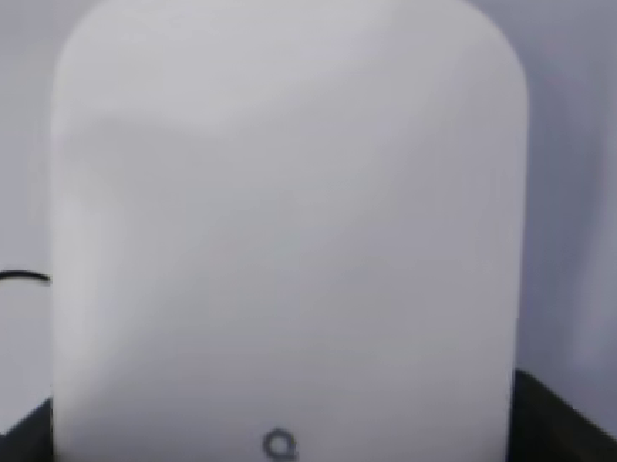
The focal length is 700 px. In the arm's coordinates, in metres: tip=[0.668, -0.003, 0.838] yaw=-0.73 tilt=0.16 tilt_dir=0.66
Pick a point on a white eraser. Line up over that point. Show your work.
White eraser: at (289, 171)
Where the gripper would land: (296, 416)
Offset right in the picture ~ -0.002 m
Offset up in the picture ~ 0.045 m
Picture right, in the arm's axes = (cos(yaw), sin(yaw)) = (cos(-0.73), sin(-0.73)) = (0.745, -0.667)
Picture up, in the arm's axes = (-sin(yaw), cos(yaw)) = (0.667, 0.745)
Move = offset right * picture right + offset up * picture up = -0.002 * (0.745, -0.667) + 0.045 * (0.667, 0.745) = (0.029, 0.035) m
Goal = tip + move = (0.668, -0.003) + (0.029, 0.035) = (0.697, 0.032) m
Length of the move = sqrt(0.029**2 + 0.035**2) = 0.045 m
Lined up already (within 0.02 m)? 0.045 >= 0.02, so no
